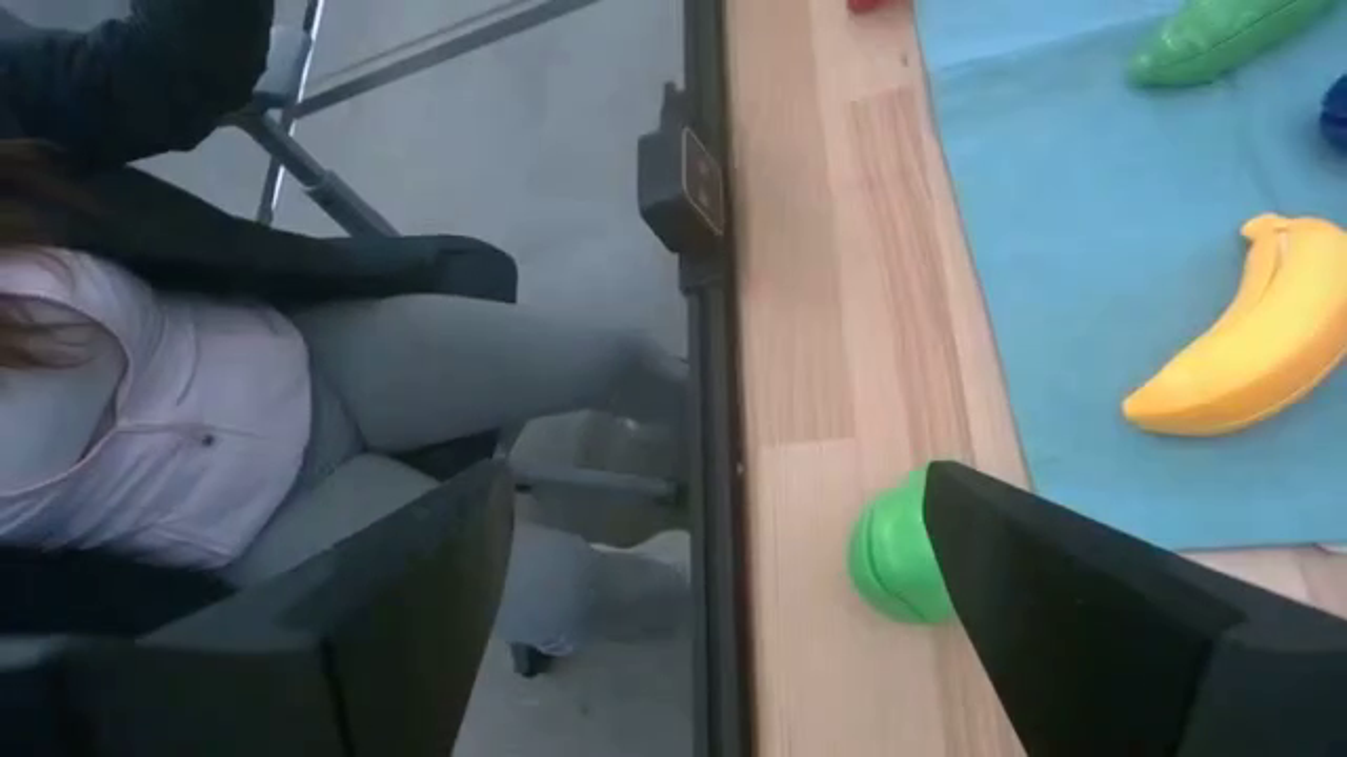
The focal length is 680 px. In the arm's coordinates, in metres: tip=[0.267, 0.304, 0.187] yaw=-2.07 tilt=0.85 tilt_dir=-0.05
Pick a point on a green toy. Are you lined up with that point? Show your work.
Green toy: at (899, 551)
Going straight down, the gripper lands at: (895, 576)
Gap right in the picture ~ 0.002 m
Gap up in the picture ~ 0.008 m
Picture right, in the arm's axes = (cos(yaw), sin(yaw)) = (cos(-2.07), sin(-2.07)) = (-0.479, -0.878)
Picture up, in the arm's axes = (-sin(yaw), cos(yaw)) = (0.878, -0.479)
Move = gap right * picture right + gap up * picture up = 0.002 * (-0.479, -0.878) + 0.008 * (0.878, -0.479) = (0.006, -0.006) m
Goal = tip + move = (0.267, 0.304) + (0.006, -0.006) = (0.273, 0.298) m
Distance to move = sqrt(0.006**2 + (-0.006)**2) = 0.008 m
Lined up (within 0.02 m)? 0.008 < 0.02, so yes
